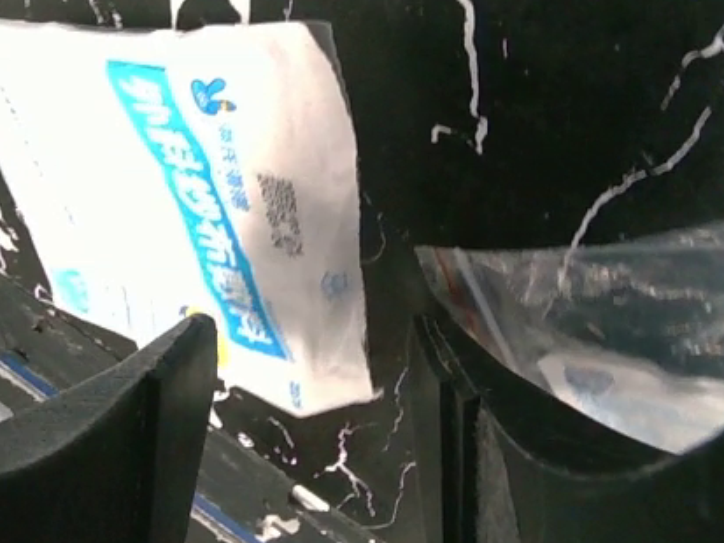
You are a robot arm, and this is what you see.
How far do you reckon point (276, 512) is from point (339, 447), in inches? 2.8 in
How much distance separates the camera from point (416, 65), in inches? 4.7 in
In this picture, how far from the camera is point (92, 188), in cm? 15.9 cm
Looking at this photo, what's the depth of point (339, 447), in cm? 21.2 cm
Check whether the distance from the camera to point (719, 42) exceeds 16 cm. no
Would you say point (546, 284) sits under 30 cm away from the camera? yes
